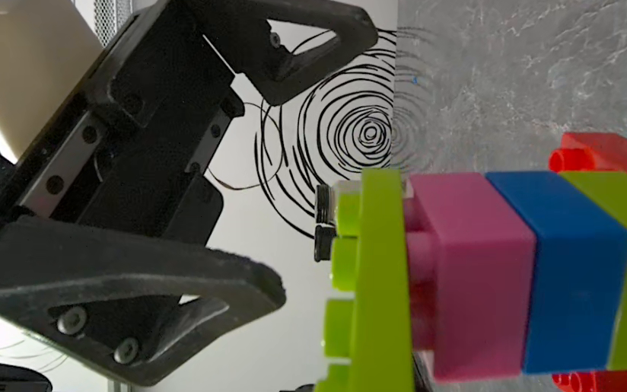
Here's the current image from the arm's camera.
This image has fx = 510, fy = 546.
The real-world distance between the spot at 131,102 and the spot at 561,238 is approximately 15 centimeters.
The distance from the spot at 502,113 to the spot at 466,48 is 8 centimeters.
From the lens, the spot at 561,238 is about 10 centimeters away.
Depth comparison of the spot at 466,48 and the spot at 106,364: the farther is the spot at 466,48.
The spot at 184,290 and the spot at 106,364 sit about 5 centimeters from each other.
